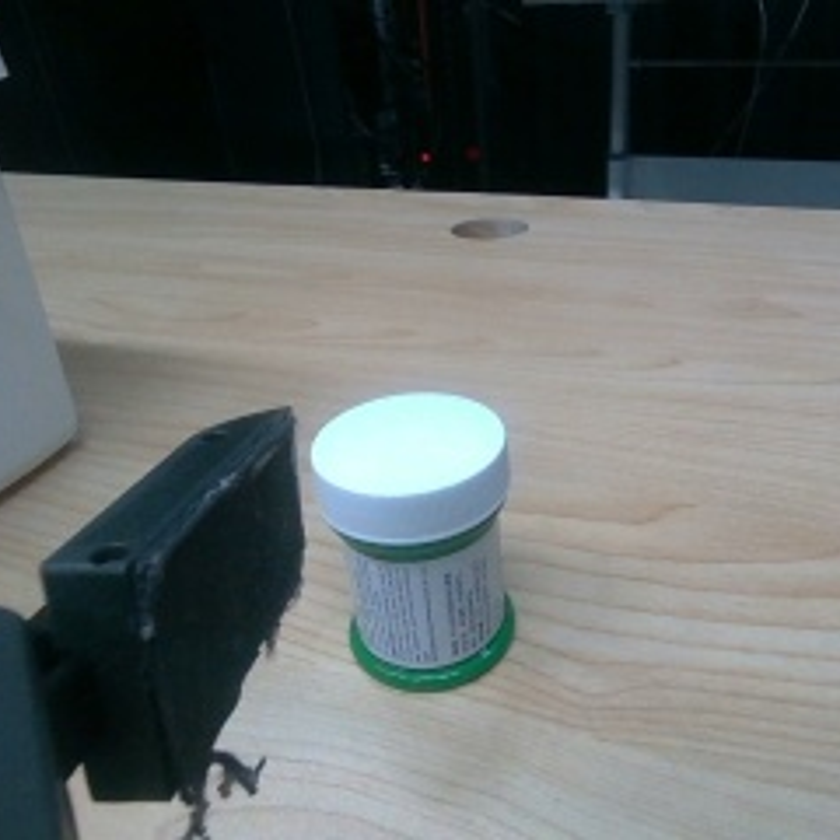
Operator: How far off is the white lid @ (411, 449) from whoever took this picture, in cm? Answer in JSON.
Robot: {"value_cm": 16}
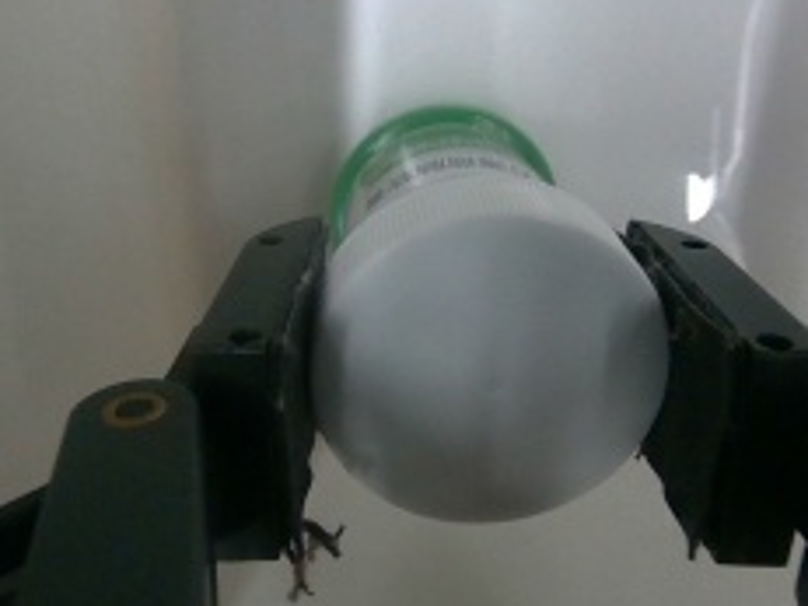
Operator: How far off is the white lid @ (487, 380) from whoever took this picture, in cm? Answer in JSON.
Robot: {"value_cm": 8}
